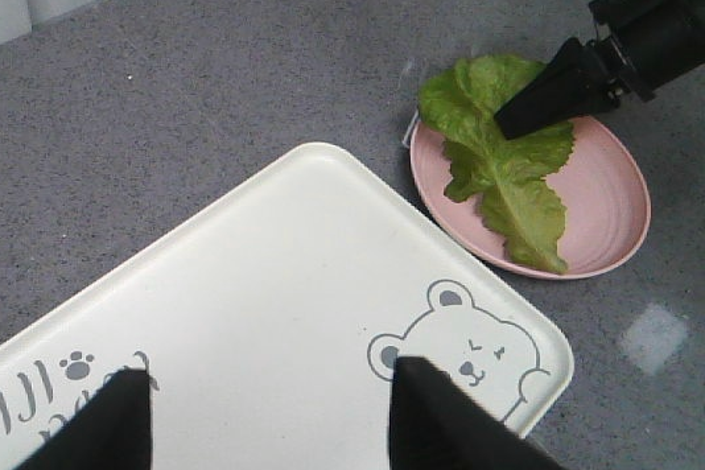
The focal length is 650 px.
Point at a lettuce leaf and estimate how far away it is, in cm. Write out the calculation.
Position in the image: (503, 169)
Opposite edges: (477, 58), (542, 269)
Size in the image = √((542 − 477)² + (269 − 58)²) = 221 px
Physical size ≈ 17.1 cm
Depth = focal length × physical size ÷ size in the image = 650 × 17.1 ÷ 221 = 50.3 cm
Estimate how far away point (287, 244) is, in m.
0.496
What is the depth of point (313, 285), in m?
0.480
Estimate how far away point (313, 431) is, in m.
0.422
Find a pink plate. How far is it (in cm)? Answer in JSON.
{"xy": [601, 186], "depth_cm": 56.0}
